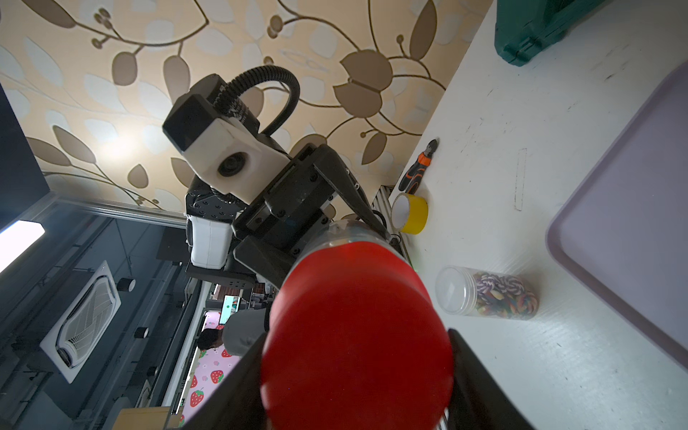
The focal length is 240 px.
1. On a round trip from its current spot to the small capped jar at (491, 294) and back, does the gripper's outbound leg head left in the camera view?
no
2. If the image is cropped to the columns between its right edge and the small capped jar at (491, 294)'s center, is the red lid at (358, 328)'s center inside the crop?
no
